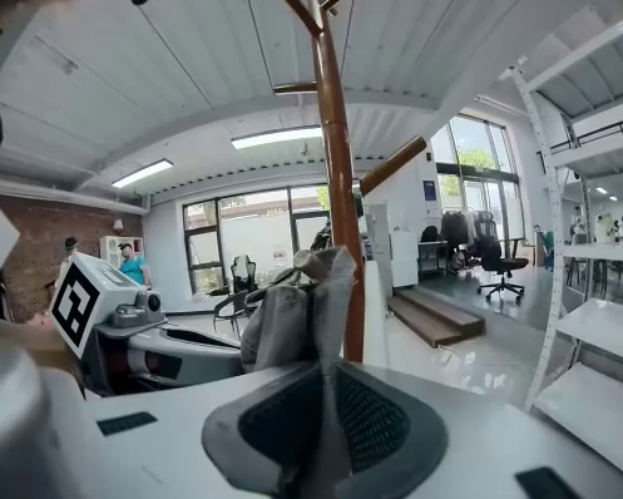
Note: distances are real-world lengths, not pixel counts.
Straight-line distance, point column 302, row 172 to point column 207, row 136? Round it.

1.8 m

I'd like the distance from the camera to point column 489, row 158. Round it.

3.4 m

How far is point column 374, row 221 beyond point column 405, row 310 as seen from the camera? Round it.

0.8 m

